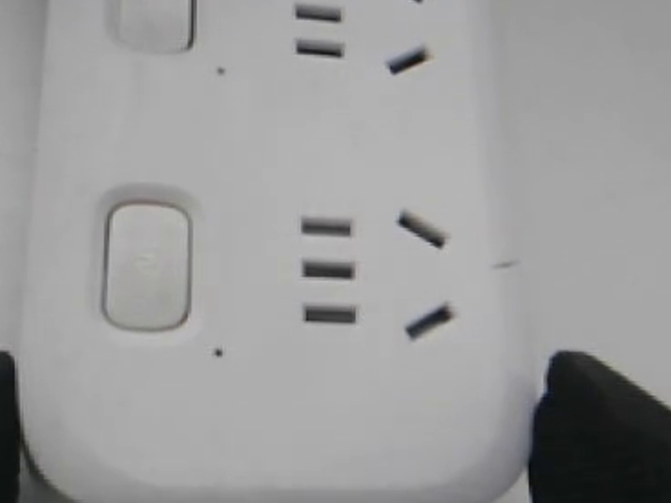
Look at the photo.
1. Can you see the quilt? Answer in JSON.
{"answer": false}
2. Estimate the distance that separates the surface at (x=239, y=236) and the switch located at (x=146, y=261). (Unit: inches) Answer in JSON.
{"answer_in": 0.5}
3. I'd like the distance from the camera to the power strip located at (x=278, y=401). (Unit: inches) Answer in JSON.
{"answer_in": 4.1}
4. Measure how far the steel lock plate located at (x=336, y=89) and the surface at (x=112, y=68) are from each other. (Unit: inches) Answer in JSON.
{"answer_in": null}
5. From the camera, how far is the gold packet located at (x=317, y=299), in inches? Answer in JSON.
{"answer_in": null}
